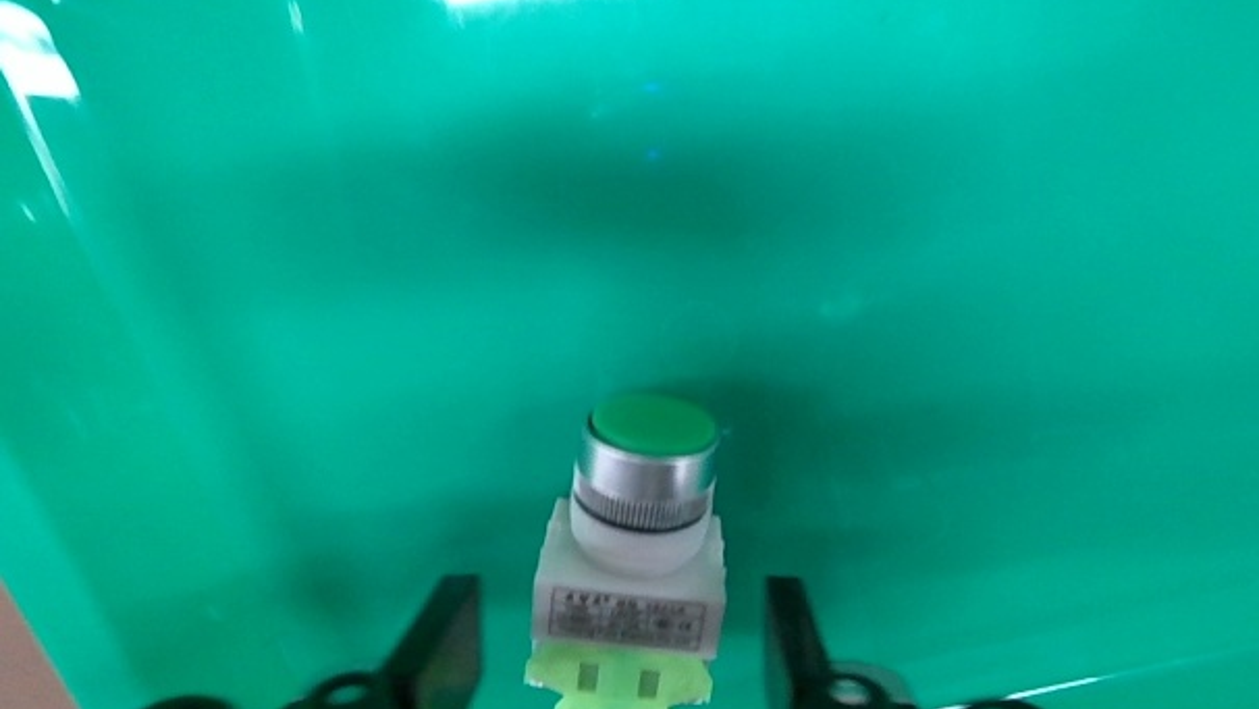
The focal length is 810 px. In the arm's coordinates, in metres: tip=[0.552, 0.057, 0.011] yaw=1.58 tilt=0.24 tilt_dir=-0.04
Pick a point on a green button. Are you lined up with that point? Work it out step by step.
Green button: at (647, 537)
Spot straight below the gripper: (620, 617)
Error right in the image ~ 0.006 m
Error up in the image ~ 0.027 m
Image right, in the arm's axes = (cos(yaw), sin(yaw)) = (cos(1.58), sin(1.58)) = (-0.009, 1.000)
Image up, in the arm's axes = (-sin(yaw), cos(yaw)) = (-1.000, -0.009)
Move = error right * image right + error up * image up = 0.006 * (-0.009, 1.000) + 0.027 * (-1.000, -0.009) = (-0.027, 0.006) m
New position = tip + move = (0.552, 0.057) + (-0.027, 0.006) = (0.525, 0.063) m
Length of the move = sqrt((-0.027)**2 + 0.006**2) = 0.028 m
Lined up (within 0.02 m)? 0.028 >= 0.02, so no
